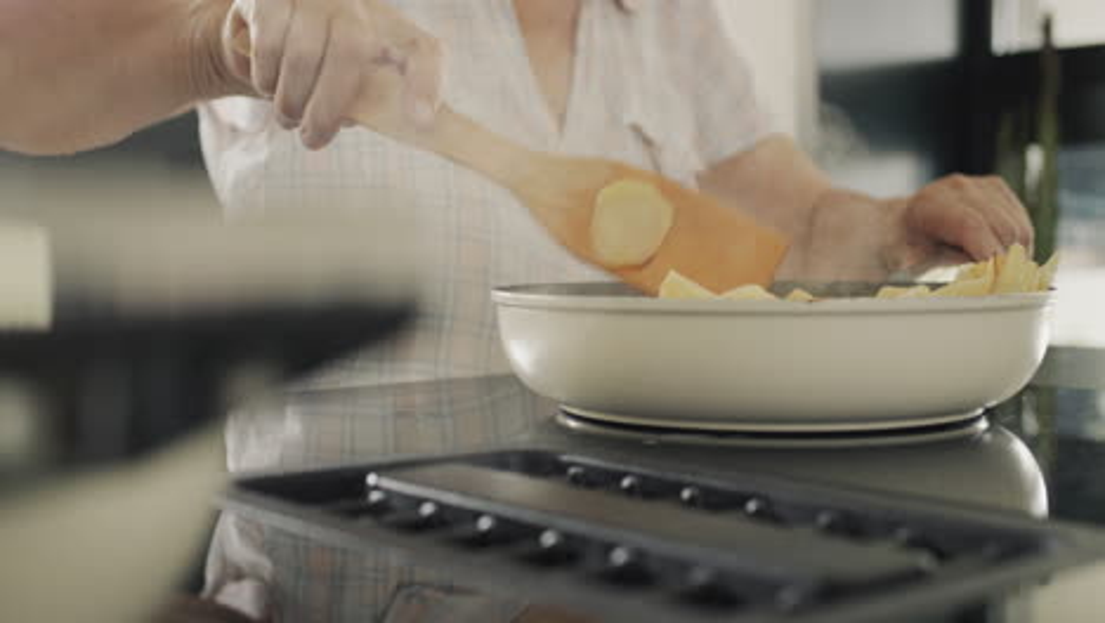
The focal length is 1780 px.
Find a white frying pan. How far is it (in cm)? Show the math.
Location: (773, 355)
Edges: (504, 345), (1037, 359)
Size in pixels = √((1037 − 504)² + (359 − 345)²) = 533 px
True size ≈ 22.7 cm
Depth = focal length × true size ÷ size in pixels = 1780 × 22.7 ÷ 533 = 75.8 cm
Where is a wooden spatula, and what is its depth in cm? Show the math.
Location: (577, 192)
Edges: (237, 46), (770, 272)
Size in pixels = √((770 − 237)² + (272 − 46)²) = 579 px
True size ≈ 31.8 cm
Depth = focal length × true size ÷ size in pixels = 1780 × 31.8 ÷ 579 = 97.8 cm
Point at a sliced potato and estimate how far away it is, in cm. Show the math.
Location: (629, 223)
Edges: (605, 265), (650, 185)
Size in pixels = √((650 − 605)² + (265 − 185)²) = 92 px
True size ≈ 5.0 cm
Depth = focal length × true size ÷ size in pixels = 1780 × 5.0 ÷ 92 = 96.7 cm
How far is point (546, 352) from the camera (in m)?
0.797
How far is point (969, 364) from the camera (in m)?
0.764
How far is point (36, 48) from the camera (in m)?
1.211
